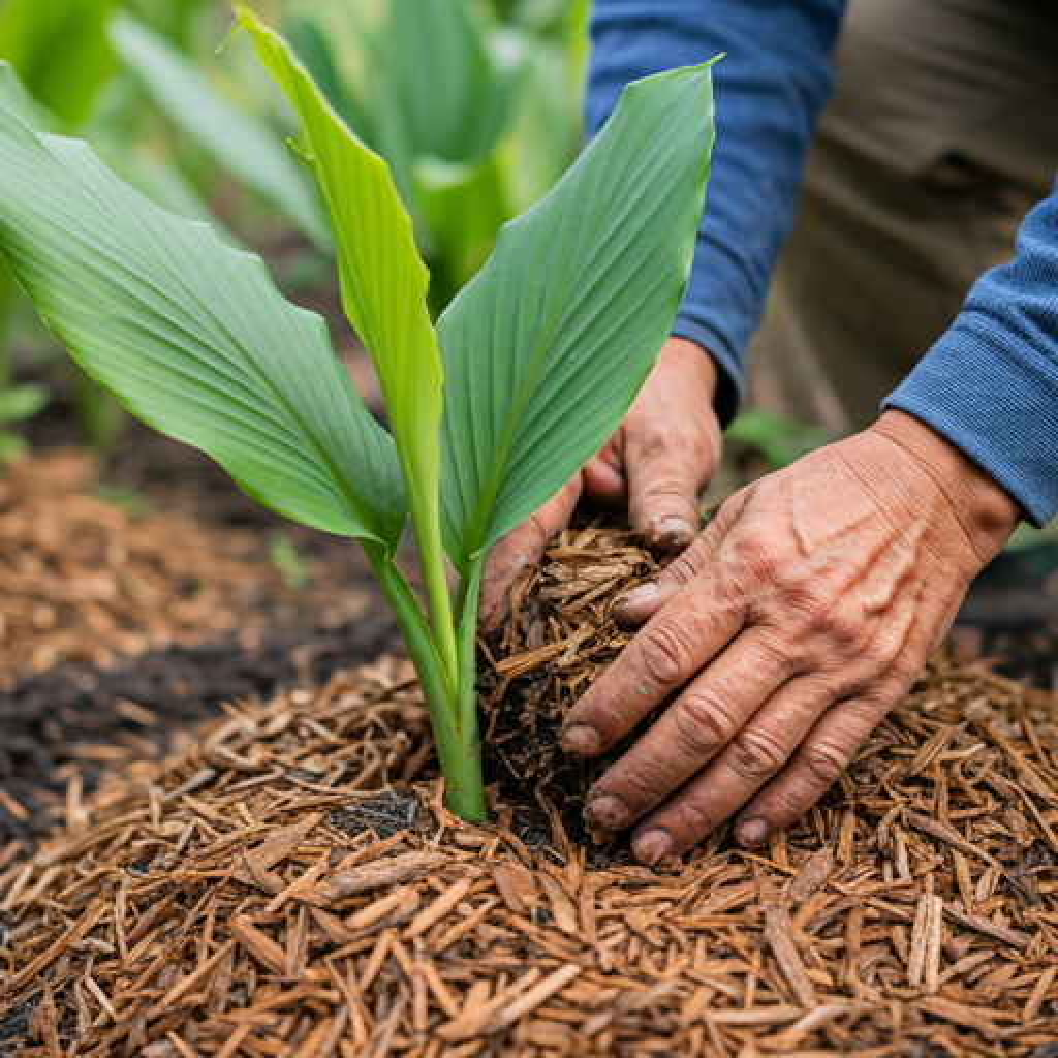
> Tell me the distance between the camera and the green leaf at x=381, y=298. Measure in cm. Just the number.
53.2
> Work out how far the spot at pixel x=27, y=153 is from the camera's viewpoint. Measure in cm. Just the number.
55.3
> Is the spot at pixel x=294, y=331 less than 100 centimetres away from where the picture was taken? Reply YES or NO.
YES.
> Tell me how far into the scene the spot at pixel x=868, y=519 sits, measured from the camera. Measure in cm. Just the number.
57.8
